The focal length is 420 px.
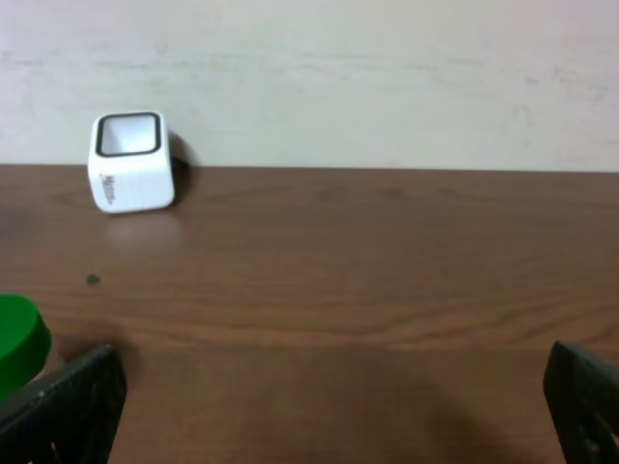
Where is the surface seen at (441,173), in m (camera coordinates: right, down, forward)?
(0.192, -0.085, 0.596)

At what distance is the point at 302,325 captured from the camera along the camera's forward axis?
1.104 feet

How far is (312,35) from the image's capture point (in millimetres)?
524

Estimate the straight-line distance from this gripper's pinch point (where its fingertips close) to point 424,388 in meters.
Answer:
0.21

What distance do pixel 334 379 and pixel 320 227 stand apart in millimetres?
206

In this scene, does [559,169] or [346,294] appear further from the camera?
[559,169]

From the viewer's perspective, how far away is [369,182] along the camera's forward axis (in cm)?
56.6

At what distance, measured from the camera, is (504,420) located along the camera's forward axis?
25.9 centimetres

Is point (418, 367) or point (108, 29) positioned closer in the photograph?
point (418, 367)

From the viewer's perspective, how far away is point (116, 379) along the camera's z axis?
0.09 meters

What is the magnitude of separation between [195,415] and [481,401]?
18.7 cm

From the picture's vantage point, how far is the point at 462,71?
0.54 metres

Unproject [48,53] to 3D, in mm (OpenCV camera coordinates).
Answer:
(-336, -231, 550)

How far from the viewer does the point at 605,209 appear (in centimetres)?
50.0

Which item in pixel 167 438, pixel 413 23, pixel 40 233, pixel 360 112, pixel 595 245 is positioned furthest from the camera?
pixel 360 112

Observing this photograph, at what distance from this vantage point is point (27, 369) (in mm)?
218

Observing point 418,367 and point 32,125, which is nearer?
point 418,367

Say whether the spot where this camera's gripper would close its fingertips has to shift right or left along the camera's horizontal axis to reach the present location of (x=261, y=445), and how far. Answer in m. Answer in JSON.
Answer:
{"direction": "left", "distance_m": 0.033}

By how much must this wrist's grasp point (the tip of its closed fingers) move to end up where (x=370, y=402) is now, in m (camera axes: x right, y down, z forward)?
(0.036, 0.078, 0.179)

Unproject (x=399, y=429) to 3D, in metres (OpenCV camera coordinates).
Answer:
(0.056, 0.123, 0.257)

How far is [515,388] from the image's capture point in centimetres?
28.0

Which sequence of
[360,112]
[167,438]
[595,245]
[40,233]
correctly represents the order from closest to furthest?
[167,438]
[595,245]
[40,233]
[360,112]

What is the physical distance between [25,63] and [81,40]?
88 millimetres

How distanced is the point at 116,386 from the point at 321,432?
194mm

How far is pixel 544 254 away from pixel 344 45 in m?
0.34

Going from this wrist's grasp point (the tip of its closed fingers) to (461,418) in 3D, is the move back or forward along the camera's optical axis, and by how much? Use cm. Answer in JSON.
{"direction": "forward", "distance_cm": 16.7}

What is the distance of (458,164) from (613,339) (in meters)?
0.34
